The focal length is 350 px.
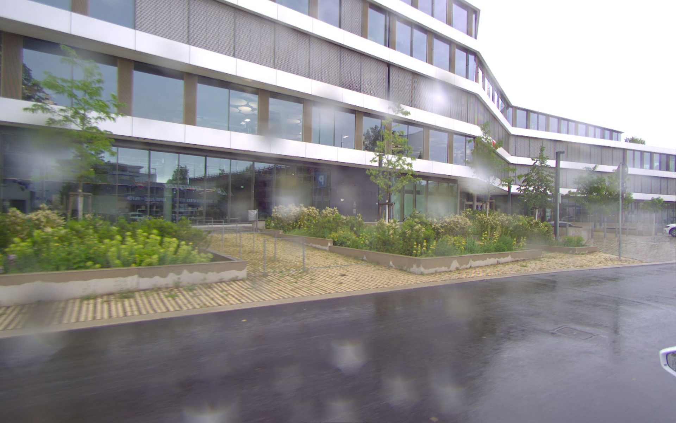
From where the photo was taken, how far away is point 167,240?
756 cm

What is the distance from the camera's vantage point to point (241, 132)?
2259 cm

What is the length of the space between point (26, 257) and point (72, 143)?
488 centimetres

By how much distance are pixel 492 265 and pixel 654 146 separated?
78.0 meters

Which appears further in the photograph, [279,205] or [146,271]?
[279,205]

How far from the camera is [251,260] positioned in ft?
30.3

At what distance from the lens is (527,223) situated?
15.4 meters

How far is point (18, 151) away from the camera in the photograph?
27.8 metres

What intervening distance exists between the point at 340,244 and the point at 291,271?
4.18 m

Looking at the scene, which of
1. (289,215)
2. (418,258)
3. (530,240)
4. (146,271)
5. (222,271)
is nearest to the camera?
(146,271)

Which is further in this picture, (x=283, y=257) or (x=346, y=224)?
(x=346, y=224)

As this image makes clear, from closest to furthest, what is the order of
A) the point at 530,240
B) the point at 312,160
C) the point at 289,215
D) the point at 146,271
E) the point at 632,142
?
the point at 146,271, the point at 530,240, the point at 289,215, the point at 312,160, the point at 632,142

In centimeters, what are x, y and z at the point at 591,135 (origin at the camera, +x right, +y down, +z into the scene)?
(4216, -1270, 5822)

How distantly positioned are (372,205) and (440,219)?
17.4 meters

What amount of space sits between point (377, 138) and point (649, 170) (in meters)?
74.9

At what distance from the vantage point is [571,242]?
14080 mm

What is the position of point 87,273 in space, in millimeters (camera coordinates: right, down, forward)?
(-4267, 953, 5837)

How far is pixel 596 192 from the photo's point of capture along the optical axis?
32.7 meters

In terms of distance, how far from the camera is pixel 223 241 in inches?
499

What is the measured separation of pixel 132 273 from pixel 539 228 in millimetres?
14685

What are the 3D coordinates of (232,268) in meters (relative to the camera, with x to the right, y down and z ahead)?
(-2.25, 1.08, 7.18)

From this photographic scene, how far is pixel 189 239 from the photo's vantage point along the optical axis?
27.3 ft

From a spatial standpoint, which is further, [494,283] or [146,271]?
[494,283]
